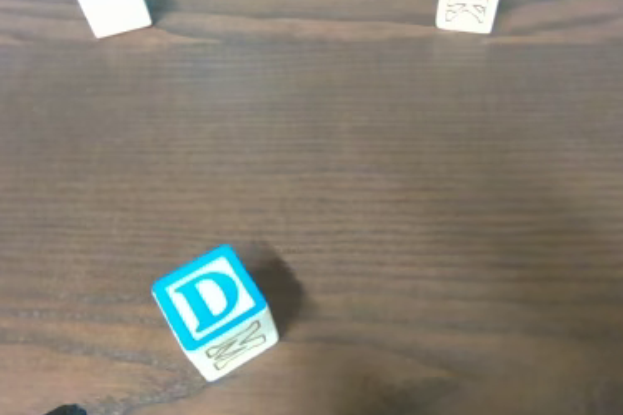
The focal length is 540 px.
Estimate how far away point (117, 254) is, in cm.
22.1
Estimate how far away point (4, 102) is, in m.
0.27
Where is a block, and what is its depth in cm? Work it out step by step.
Pixel: (210, 299)
Edge pixels: (190, 264), (244, 363)
Size in pixels = √((244 − 190)² + (363 − 264)²) = 113 px
Real size ≈ 4.0 cm
Distance = focal length × real size ÷ size in pixels = 540 × 4.0 ÷ 113 = 19.1 cm
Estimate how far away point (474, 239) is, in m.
0.22
